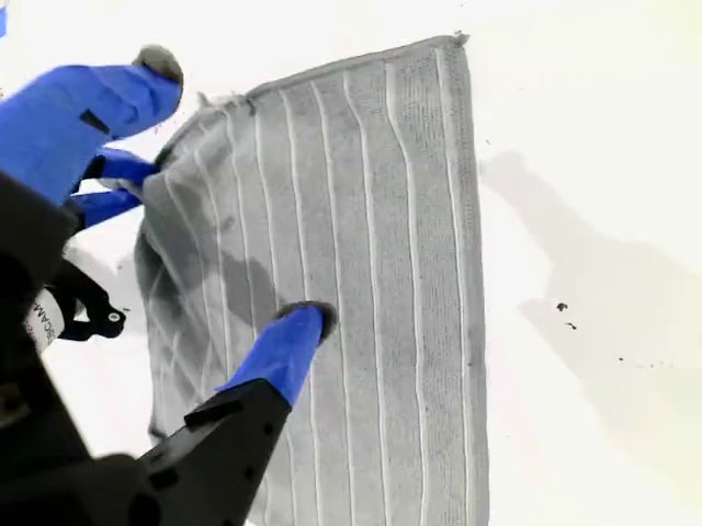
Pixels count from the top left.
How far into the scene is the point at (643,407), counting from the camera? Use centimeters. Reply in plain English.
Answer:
Seen from the camera, the point at (643,407) lies at a depth of 18.5 centimetres.
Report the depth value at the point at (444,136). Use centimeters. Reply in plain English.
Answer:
Looking through the camera, the point at (444,136) is about 19.3 centimetres away.
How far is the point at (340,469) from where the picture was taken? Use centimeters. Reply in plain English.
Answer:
Seen from the camera, the point at (340,469) lies at a depth of 27.9 centimetres.
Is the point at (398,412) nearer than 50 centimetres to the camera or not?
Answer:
yes
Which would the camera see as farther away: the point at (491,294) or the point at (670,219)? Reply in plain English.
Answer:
For the point at (491,294) versus the point at (670,219), the deeper object is the point at (491,294).
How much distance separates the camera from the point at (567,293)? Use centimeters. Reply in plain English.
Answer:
The range from the camera to the point at (567,293) is 19.5 centimetres.
